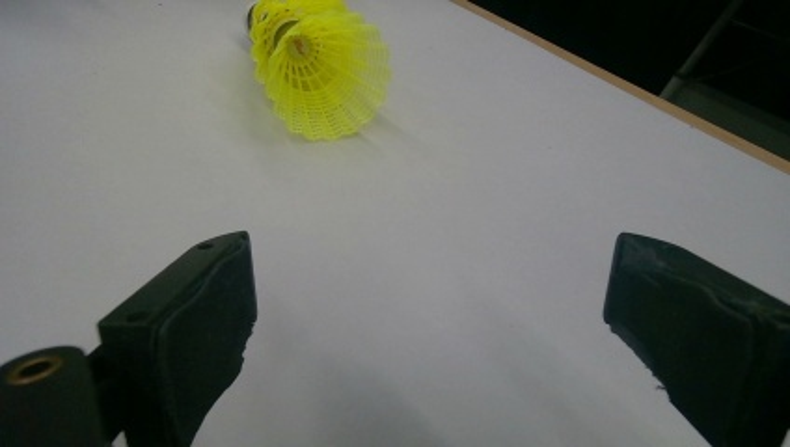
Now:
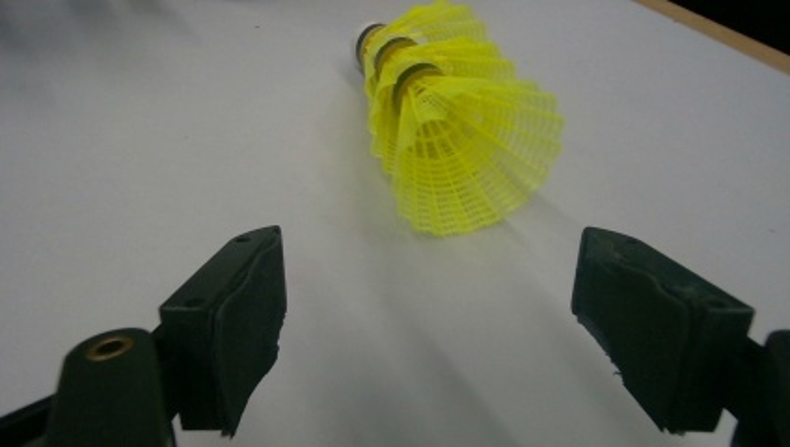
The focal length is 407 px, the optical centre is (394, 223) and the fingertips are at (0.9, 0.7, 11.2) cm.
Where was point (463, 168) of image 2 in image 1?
[329, 97]
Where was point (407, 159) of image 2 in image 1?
[283, 84]
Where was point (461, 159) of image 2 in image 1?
[328, 91]
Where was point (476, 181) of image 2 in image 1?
[338, 106]
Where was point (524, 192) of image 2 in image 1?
[372, 110]
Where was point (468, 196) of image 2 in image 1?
[333, 117]
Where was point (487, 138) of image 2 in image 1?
[346, 76]
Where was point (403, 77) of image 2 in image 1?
[280, 32]
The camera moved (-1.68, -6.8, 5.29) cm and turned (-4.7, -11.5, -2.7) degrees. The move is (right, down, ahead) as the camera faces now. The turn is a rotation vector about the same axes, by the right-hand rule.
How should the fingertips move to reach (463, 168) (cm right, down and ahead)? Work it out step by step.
Same point in image 1: (329, 97)
Lens distortion: small
Corrected for the turn = (329, 97) rotated by (4.7, 11.5, 2.7) degrees = (417, 60)
Parallax in y = 60 - 168 = -108 px
Pixels from centre = 60 - 223 = -163 px
Depth = (focal length * move down - pixels from centre * move ahead) / parallax = (407 * (-6.8) - (-163) * 5.29) / (-108) = (-2767.6 - (-862.27)) / (-108) = -1905.33 / (-108) = 17.6 cm
Right of the camera = (x - centre x) * depth / focal length = (463 - 394) * 17.6 / 407 = 3.0 cm
Down from the camera = (y - centre y) * depth / focal length = (168 - 223) * 17.6 / 407 = -2.4 cm
From the fingertips = (right, down, depth) - fingertips = (3.0, -2.4, 17.6) - (0.9, 0.7, 11.2) = (2.1, -3.1, 6.4) cm
Between the fingers? no
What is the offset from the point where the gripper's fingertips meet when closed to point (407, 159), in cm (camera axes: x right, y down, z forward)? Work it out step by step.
Same point in image 1: (283, 84)
Lens distortion: small
Corrected for the turn = (283, 84) rotated by (4.7, 11.5, 2.7) degrees = (373, 47)
Parallax in y = 47 - 159 = -112 px
Pixels from centre = 47 - 223 = -176 px
Depth = (focal length * move down - pixels from centre * move ahead) / parallax = (407 * (-6.8) - (-176) * 5.29) / (-112) = (-2767.6 - (-931.04)) / (-112) = -1836.56 / (-112) = 16.4 cm
Right of the camera = (x - centre x) * depth / focal length = (407 - 394) * 16.4 / 407 = 0.5 cm
Down from the camera = (y - centre y) * depth / focal length = (159 - 223) * 16.4 / 407 = -2.6 cm
From the fingertips = (right, down, depth) - fingertips = (0.5, -2.6, 16.4) - (0.9, 0.7, 11.2) = (-0.4, -3.3, 5.2) cm
Between the fingers? no
